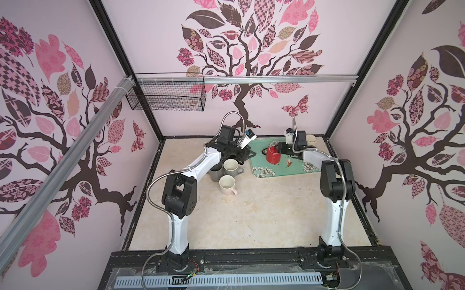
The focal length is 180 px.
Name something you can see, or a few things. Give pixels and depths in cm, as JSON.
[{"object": "black wire basket", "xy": [190, 95], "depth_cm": 81.3}, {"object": "black right corner post", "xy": [383, 36], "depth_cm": 77.9}]
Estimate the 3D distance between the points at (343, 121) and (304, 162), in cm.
37.8
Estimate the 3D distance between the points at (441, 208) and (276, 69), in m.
0.859
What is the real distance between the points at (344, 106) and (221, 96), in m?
0.746
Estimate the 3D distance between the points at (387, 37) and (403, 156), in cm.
53.7
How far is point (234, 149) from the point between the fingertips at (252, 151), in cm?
14.3
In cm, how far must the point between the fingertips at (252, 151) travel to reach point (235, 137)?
16.9
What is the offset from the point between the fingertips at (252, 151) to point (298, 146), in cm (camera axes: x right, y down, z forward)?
21.4, -2.2, -5.9
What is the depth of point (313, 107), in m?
1.131
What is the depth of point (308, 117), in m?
1.182
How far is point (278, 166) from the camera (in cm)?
107.4
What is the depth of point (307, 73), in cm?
95.1
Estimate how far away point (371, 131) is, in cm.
87.4
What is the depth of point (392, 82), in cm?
76.7
